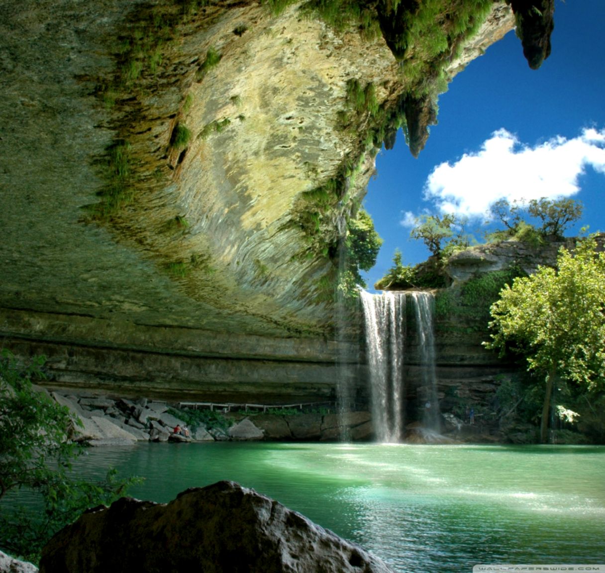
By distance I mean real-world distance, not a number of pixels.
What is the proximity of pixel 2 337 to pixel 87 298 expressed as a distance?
374 cm

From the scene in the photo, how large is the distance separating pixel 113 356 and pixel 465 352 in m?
15.2

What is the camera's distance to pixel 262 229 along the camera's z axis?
43.8ft

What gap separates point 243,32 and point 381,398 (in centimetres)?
1840

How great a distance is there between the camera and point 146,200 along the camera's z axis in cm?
948

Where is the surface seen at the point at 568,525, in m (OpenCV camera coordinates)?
(2.70, 2.43, 5.16)

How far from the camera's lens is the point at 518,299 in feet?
67.7

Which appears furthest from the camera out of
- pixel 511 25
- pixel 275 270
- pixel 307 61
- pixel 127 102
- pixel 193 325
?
pixel 193 325

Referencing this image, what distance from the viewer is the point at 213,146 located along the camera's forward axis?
9375 mm

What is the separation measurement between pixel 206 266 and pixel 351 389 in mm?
12652

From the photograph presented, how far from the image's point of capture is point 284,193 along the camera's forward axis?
12234 millimetres

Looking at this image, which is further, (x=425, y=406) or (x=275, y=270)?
(x=425, y=406)

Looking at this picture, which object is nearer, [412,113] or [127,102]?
[127,102]

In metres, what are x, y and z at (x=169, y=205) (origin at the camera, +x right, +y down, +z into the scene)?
(-2.57, -1.57, 9.85)

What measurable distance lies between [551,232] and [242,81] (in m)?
22.7

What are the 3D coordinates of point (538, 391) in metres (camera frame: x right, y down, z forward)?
(9.44, 4.19, 20.34)

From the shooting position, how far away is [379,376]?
73.4 ft

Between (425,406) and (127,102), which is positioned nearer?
(127,102)

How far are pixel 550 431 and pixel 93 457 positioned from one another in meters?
16.8

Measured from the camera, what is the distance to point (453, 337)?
2316cm

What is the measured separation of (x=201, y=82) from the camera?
282 inches

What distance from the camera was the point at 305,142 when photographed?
10.3 m

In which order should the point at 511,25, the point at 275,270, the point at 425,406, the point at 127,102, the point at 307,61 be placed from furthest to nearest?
1. the point at 425,406
2. the point at 275,270
3. the point at 511,25
4. the point at 307,61
5. the point at 127,102
